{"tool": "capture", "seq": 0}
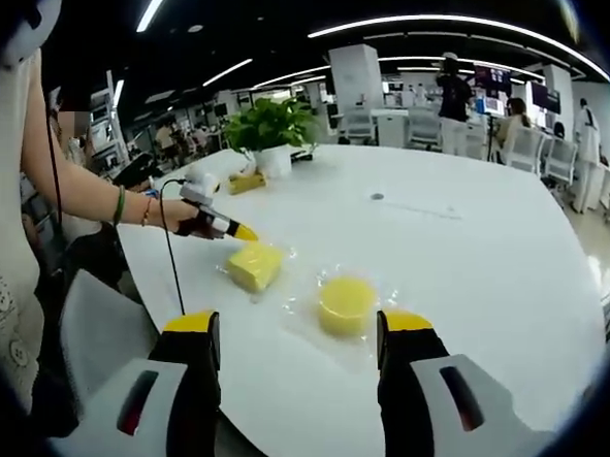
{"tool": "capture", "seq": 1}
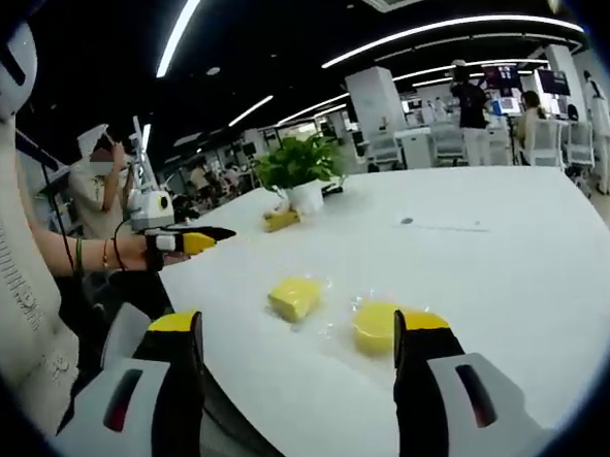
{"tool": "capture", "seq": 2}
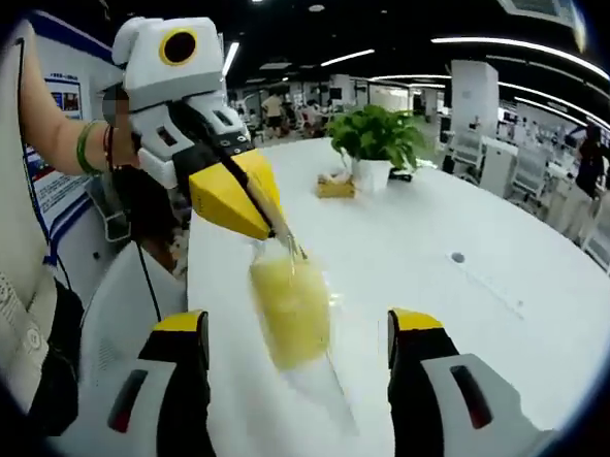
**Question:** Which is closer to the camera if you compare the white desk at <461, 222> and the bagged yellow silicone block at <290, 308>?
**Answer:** The bagged yellow silicone block.

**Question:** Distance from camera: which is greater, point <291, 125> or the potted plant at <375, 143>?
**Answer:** Point <291, 125>.

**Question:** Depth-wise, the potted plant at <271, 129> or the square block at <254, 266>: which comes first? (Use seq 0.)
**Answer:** The square block.

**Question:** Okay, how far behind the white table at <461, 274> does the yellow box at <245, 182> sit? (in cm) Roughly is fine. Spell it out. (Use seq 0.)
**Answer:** Forty-seven centimetres.

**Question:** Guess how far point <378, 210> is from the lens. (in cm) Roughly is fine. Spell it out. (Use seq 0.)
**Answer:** Fifty-three centimetres.

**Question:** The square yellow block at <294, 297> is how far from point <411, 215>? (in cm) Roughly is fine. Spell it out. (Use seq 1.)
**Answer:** Forty-four centimetres.

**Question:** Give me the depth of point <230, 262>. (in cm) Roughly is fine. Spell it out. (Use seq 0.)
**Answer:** Thirty-eight centimetres.

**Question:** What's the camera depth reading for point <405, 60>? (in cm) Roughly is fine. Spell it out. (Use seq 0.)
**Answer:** Four hundred twenty-two centimetres.

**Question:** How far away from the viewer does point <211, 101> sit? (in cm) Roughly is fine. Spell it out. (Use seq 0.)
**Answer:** Four hundred seventy-nine centimetres.

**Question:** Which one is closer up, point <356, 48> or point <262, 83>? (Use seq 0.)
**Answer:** Point <356, 48>.

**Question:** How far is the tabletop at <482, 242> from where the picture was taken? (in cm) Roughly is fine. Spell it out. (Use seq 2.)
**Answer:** Forty-seven centimetres.

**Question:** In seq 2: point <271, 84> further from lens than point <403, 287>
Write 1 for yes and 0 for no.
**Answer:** 1

